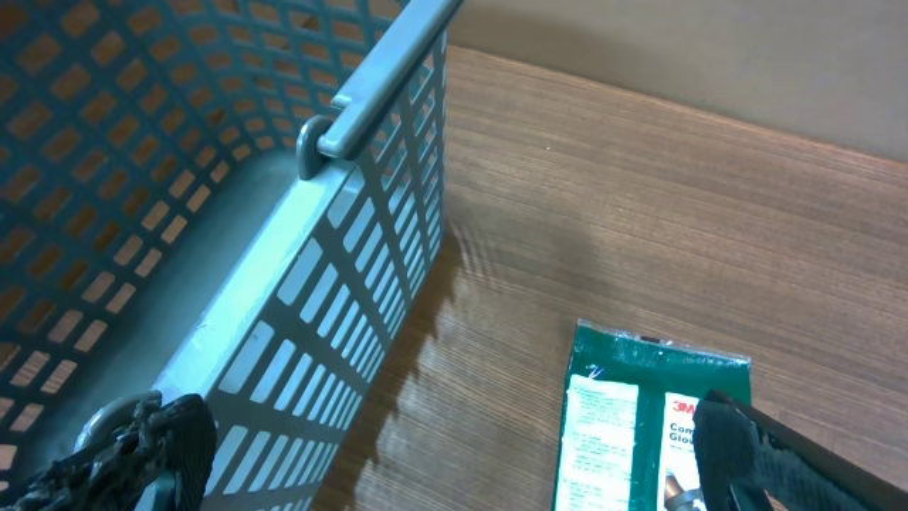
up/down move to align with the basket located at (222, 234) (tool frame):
10.4 cm down
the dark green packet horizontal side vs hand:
right
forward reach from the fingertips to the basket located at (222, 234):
33.6 cm
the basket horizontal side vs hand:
left
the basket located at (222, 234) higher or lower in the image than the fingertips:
higher
